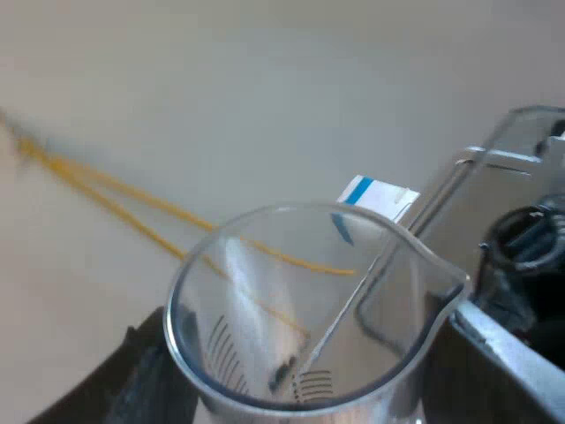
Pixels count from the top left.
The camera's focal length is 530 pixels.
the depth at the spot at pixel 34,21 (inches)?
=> About 31.8 in from the camera.
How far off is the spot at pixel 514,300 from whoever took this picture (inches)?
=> I'd say 8.7 in.
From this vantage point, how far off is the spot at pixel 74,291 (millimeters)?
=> Somewhere near 895 mm.
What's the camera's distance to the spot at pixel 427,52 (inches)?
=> Depth: 39.4 in.
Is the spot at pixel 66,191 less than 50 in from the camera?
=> Yes
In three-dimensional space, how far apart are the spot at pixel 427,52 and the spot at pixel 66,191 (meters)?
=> It comes to 0.683 m.
